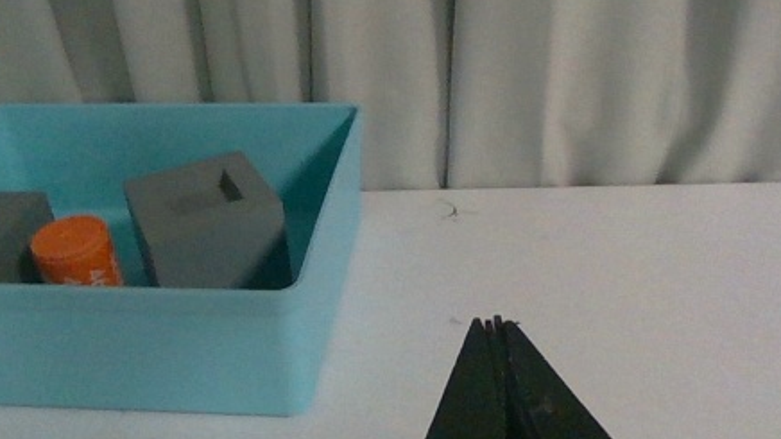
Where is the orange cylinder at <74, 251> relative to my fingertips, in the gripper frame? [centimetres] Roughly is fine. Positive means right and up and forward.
[-22, -20, 29]

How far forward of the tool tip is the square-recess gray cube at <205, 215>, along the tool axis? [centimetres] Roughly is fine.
32

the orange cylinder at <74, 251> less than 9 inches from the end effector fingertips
no

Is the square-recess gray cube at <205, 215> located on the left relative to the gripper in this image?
yes

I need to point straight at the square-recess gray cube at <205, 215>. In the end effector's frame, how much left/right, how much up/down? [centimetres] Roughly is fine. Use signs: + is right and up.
[-14, -19]

